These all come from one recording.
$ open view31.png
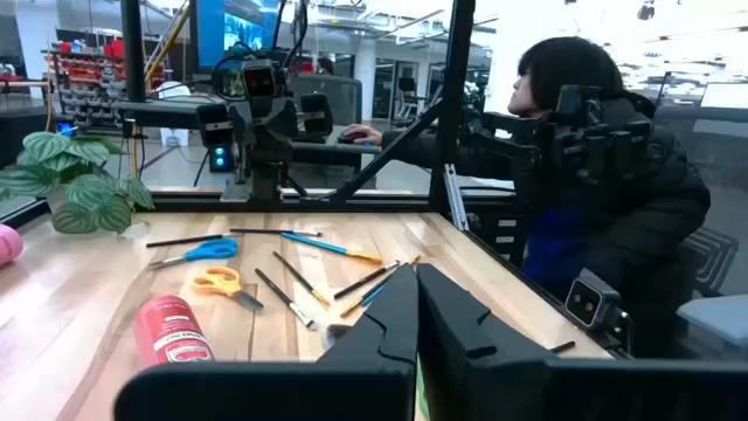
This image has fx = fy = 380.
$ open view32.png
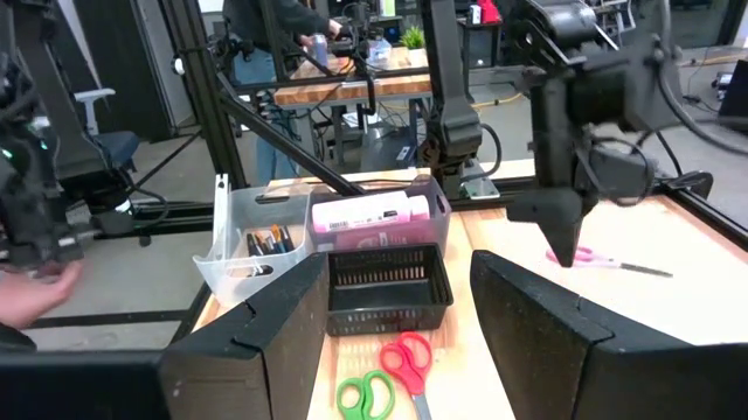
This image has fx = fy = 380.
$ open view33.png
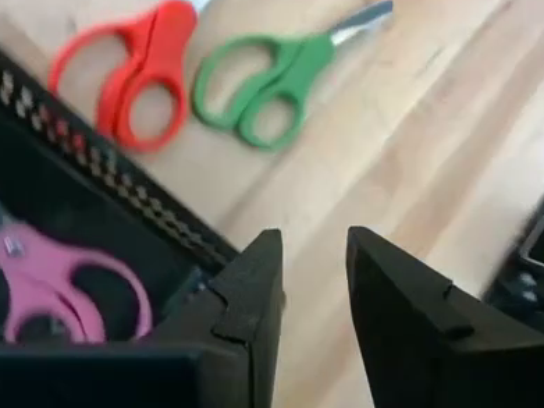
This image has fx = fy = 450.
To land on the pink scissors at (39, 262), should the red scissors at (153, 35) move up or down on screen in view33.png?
Down.
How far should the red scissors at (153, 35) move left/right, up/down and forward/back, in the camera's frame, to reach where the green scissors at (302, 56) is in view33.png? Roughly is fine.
64 mm right, 0 mm down, 35 mm forward.
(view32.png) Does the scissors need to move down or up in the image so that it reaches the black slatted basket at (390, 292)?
Up.
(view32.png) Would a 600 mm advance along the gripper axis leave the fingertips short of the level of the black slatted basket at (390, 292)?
No.
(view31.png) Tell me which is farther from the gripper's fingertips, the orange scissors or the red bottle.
The orange scissors.
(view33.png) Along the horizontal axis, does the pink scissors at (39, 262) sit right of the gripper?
No.
